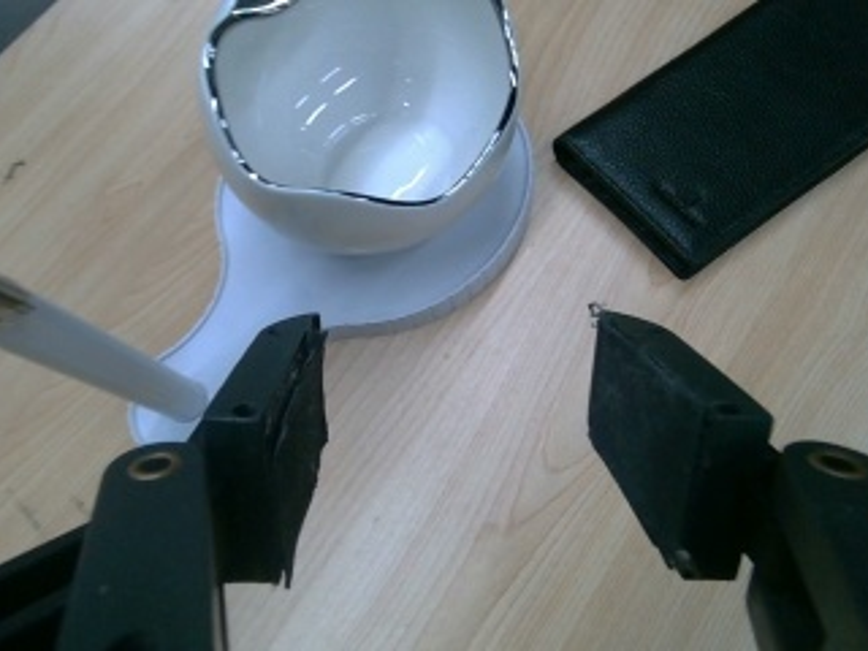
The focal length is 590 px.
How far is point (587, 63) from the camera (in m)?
0.326
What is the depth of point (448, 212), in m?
0.236
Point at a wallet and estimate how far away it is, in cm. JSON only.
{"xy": [755, 115], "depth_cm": 27.8}
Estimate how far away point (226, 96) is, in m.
0.232
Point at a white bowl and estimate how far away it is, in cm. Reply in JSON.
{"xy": [362, 88], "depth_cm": 30.2}
